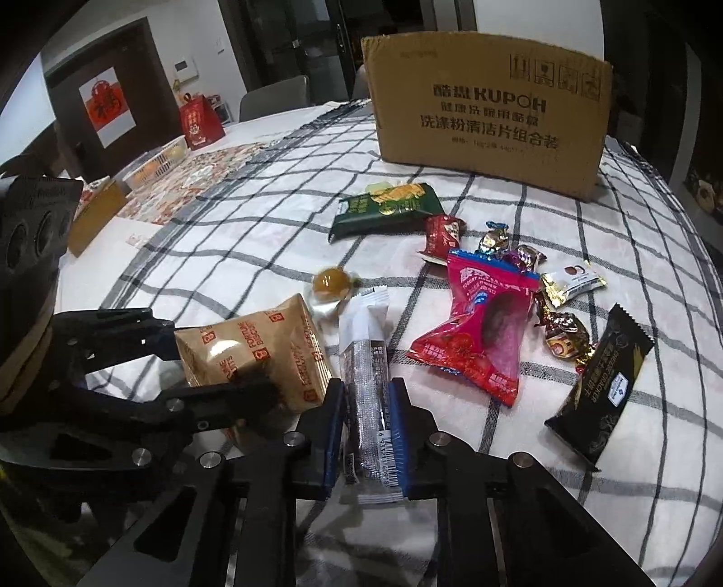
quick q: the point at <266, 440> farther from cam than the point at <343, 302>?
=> No
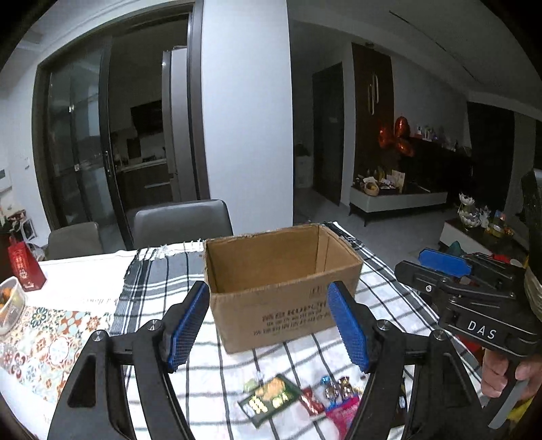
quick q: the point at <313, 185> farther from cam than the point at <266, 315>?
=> Yes
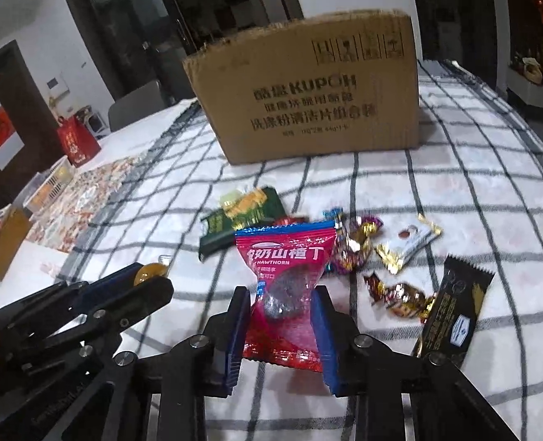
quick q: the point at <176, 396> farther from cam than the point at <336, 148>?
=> No
